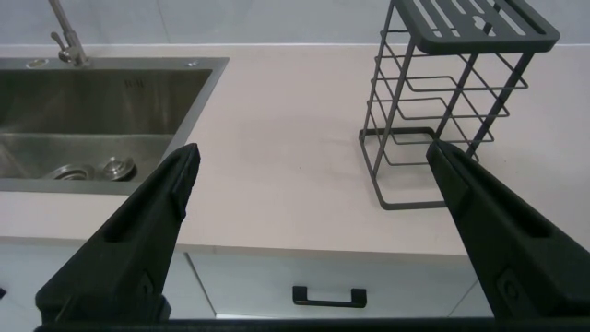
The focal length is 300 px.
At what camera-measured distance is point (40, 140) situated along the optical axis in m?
0.742

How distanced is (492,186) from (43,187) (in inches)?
20.05

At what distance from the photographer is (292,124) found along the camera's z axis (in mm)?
499

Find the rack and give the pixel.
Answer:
(455,101)

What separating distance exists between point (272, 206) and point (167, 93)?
1.505 ft

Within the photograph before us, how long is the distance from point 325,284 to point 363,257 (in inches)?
3.64

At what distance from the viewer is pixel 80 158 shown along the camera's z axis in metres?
0.697

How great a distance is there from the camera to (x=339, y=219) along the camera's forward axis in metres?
0.359

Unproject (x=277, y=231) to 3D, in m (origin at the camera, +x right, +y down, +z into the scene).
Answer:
(-0.020, 0.068, 0.347)

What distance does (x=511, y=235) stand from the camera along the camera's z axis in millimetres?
79

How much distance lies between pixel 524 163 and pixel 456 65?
32.0 cm

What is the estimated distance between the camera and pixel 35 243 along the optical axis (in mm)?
345

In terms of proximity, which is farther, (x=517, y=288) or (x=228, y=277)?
(x=228, y=277)

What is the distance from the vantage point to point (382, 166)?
419 millimetres

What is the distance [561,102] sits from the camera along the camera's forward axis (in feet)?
1.778

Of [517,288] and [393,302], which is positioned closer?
[517,288]

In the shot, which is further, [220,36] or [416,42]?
[220,36]

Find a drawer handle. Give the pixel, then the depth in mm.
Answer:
(329,303), 419 mm

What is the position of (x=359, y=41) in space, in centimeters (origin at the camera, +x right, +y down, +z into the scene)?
(16.1, -32.6, 74.3)
